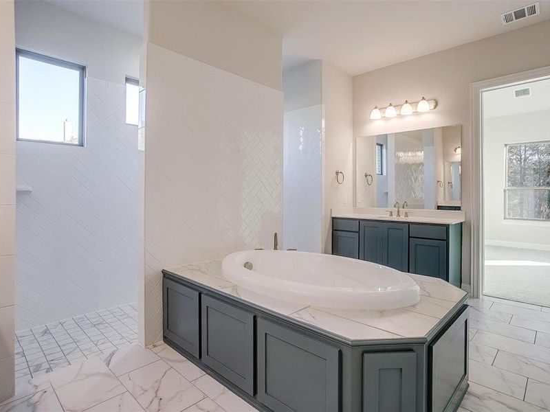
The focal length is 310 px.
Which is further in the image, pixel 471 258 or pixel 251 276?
pixel 471 258

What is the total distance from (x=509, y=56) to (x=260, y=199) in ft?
9.68

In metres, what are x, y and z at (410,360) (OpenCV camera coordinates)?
(0.55, 0.62, 1.24)

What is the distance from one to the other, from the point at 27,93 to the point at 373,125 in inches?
148

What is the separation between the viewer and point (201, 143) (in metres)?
2.61

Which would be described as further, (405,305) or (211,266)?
(211,266)

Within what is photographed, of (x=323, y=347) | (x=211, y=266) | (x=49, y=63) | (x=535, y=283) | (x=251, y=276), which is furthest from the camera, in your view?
(x=535, y=283)

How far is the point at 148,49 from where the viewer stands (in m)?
2.28

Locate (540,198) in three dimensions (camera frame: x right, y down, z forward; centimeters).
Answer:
(525, -14, 598)

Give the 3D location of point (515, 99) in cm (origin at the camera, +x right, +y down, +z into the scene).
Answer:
(412, -183, 520)

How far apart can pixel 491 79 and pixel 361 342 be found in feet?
11.0

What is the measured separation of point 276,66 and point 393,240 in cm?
227

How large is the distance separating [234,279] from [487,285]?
3.45m

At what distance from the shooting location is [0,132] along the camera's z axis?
1773mm

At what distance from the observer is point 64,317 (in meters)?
2.97

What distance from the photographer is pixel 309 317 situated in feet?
4.74

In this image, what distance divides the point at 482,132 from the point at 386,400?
3.19 metres

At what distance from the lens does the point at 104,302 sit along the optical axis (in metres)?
3.23

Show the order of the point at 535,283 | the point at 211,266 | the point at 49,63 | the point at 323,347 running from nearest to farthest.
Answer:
1. the point at 323,347
2. the point at 211,266
3. the point at 49,63
4. the point at 535,283

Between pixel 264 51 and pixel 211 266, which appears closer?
pixel 211 266

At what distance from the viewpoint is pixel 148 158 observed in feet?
7.57

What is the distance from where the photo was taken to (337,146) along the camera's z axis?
4135 millimetres

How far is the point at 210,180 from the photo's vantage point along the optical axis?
2.68 m
